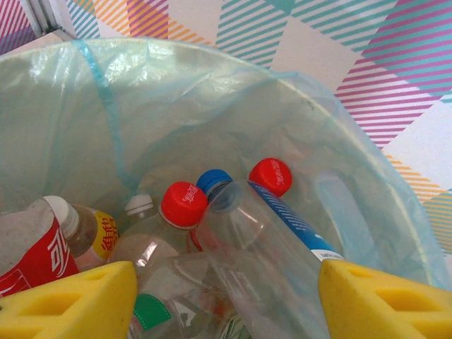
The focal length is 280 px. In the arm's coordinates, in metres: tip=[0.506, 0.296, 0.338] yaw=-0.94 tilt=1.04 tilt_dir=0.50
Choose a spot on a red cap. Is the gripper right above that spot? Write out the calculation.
Red cap: at (270, 173)
Spot straight below the gripper: (197, 304)
Offset right in the image ≈ 0.048 m
Offset up in the image ≈ 0.086 m
Image right, in the arm's axes = (cos(yaw), sin(yaw)) = (cos(-0.94), sin(-0.94)) = (0.590, -0.808)
Image up, in the arm's axes = (-sin(yaw), cos(yaw)) = (0.808, 0.590)
Move = offset right × image right + offset up × image up = 0.048 × (0.590, -0.808) + 0.086 × (0.808, 0.590) = (0.098, 0.012) m
Goal = tip + move = (0.506, 0.296) + (0.098, 0.012) = (0.604, 0.308) m
Length of the move = √(0.098² + 0.012²) = 0.099 m
Lined up (within 0.02 m)? 0.099 ≥ 0.02, so no
